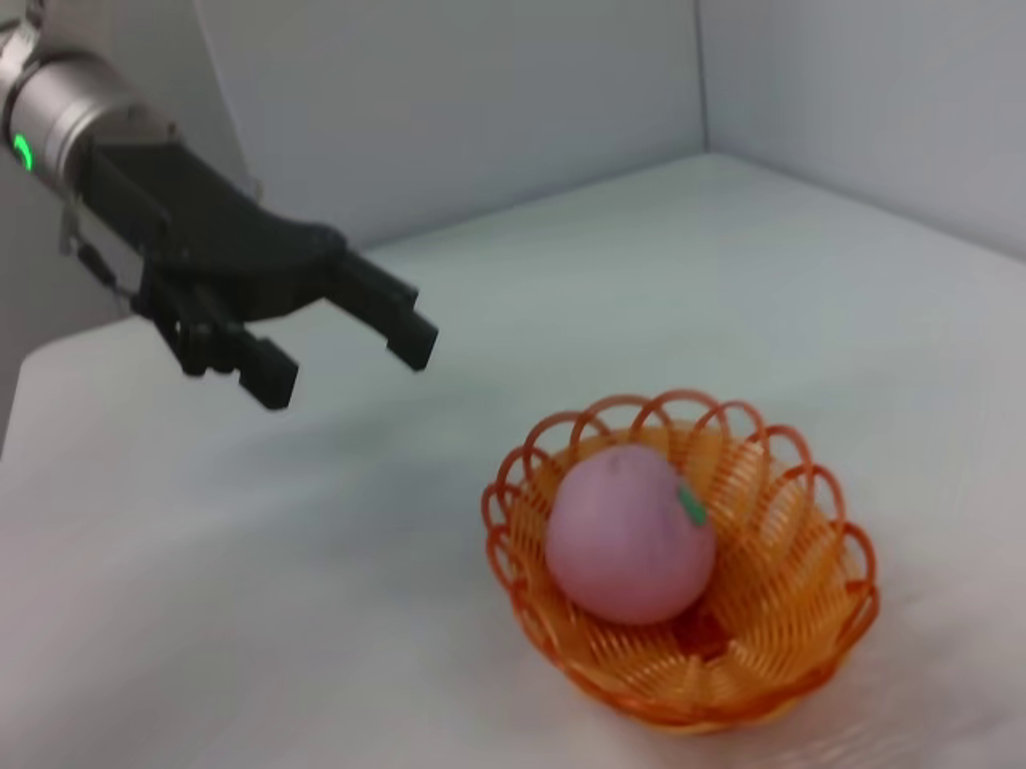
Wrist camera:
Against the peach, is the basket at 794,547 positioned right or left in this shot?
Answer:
right
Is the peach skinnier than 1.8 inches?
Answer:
no
